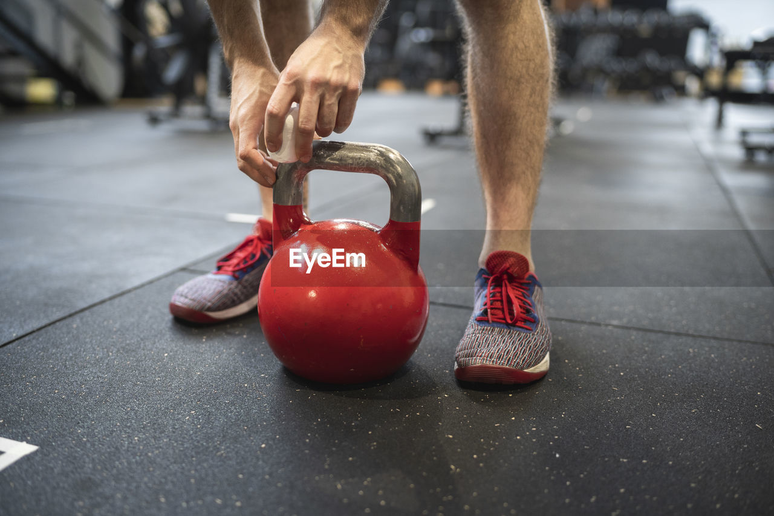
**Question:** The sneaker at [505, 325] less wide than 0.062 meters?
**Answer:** Nope.

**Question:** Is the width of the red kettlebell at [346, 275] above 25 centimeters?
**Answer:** Nope.

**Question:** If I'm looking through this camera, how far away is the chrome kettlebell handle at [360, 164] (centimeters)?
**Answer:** 96.5

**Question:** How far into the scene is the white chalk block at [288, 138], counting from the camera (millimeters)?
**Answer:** 926

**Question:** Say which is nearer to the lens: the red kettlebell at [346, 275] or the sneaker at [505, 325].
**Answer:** red kettlebell

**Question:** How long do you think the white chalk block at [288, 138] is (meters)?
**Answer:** 0.067

